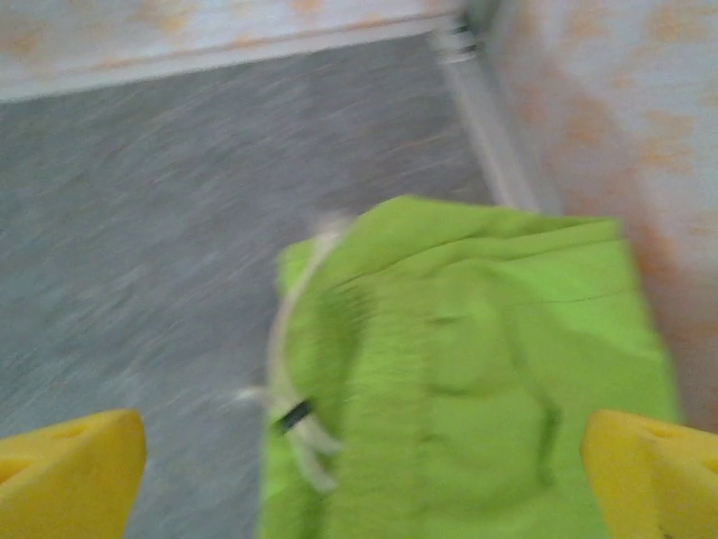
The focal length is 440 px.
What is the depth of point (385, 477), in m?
0.234
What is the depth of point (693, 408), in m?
0.363
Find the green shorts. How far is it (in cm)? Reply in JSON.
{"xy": [471, 371], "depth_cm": 26.9}
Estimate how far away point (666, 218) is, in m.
0.348
